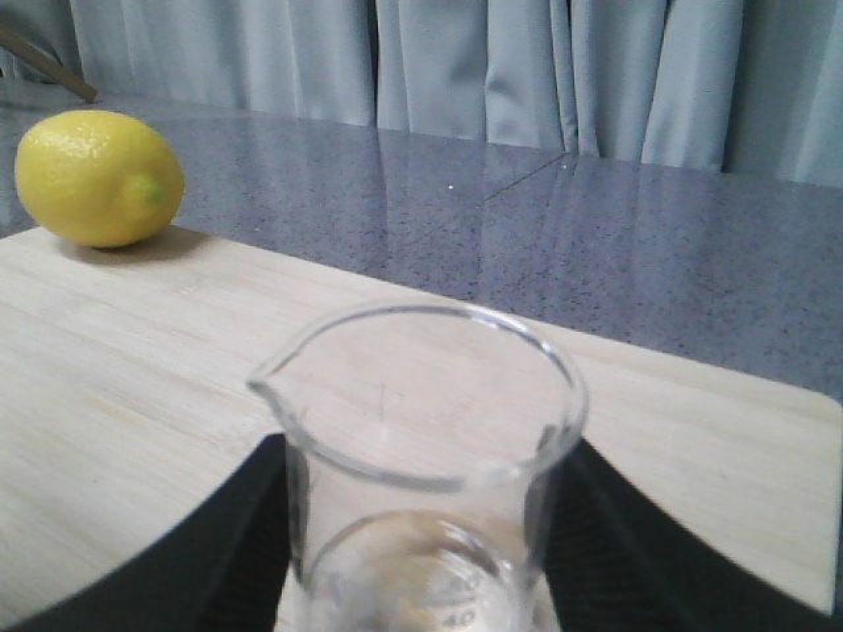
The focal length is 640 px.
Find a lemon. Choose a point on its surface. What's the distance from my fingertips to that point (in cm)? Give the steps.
Where the fingertips would meet: at (430, 477), depth ~ 11.7 cm
Lemon: at (98, 177), depth ~ 27.7 cm
Forward = object depth - fingertip depth = 27.7 - 11.7 = 16.0 cm
Right of the fingertips ~ -14.0 cm
Down from the fingertips ~ -8.5 cm
Straight-line distance = sqrt(forward**2 + right**2 + down**2) = sqrt(16.0**2 + (-14.0)**2 + (-8.5)**2) = 22.9 cm
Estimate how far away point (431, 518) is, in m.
0.09
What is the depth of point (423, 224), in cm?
39.2
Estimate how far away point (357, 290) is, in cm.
27.1
